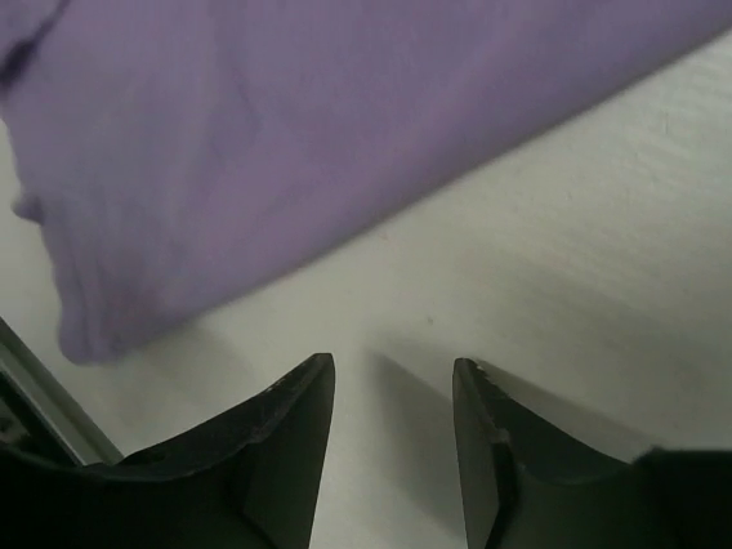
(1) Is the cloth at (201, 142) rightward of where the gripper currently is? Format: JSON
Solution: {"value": false}
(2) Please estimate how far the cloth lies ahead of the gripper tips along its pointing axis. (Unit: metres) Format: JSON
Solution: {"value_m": 0.099}
